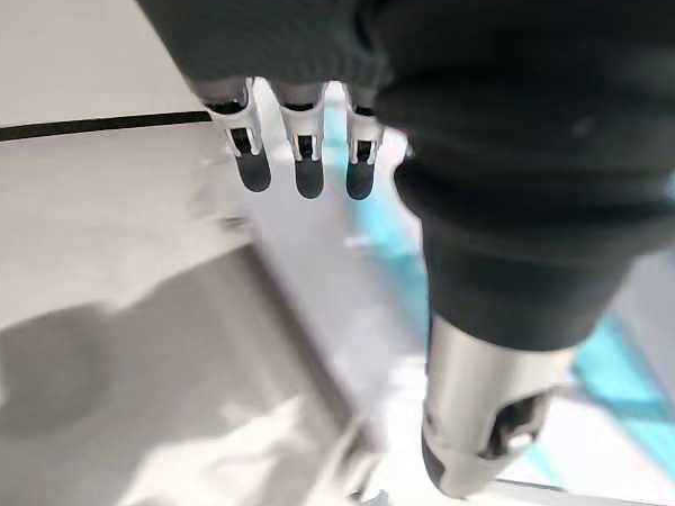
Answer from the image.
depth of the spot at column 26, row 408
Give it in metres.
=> 0.452
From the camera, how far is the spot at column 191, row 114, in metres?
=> 0.779
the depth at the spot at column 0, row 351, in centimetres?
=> 46.3
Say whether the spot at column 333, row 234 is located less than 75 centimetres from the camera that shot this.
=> yes
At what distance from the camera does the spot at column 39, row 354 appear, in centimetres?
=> 48.5
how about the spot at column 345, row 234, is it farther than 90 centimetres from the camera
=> no
